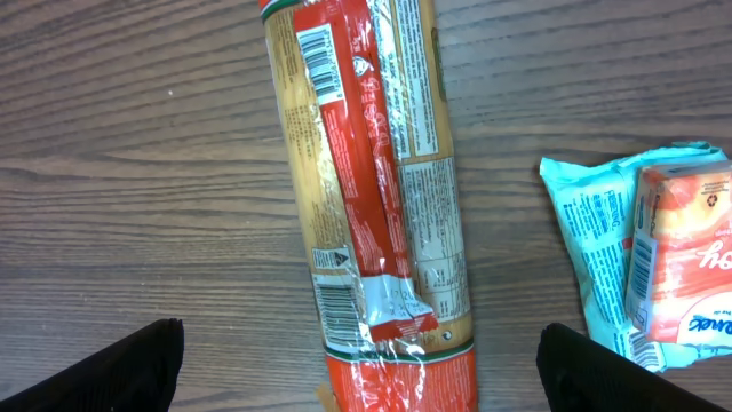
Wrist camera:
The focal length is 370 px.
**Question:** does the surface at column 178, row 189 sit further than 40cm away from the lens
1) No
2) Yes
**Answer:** 1)

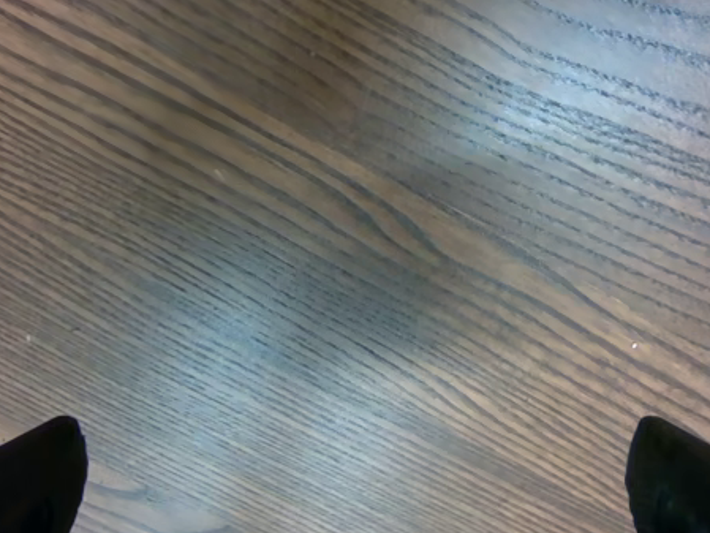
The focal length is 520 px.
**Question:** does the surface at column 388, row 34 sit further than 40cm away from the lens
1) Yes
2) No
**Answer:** 2)

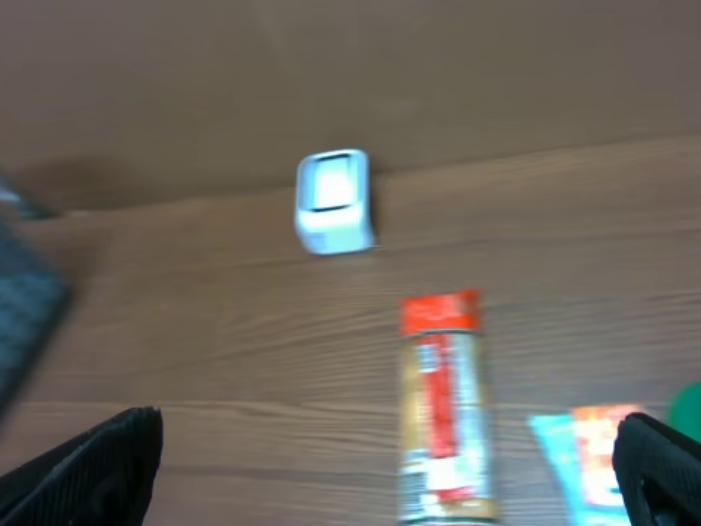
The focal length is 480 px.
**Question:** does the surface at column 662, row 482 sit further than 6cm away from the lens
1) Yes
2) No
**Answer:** 1)

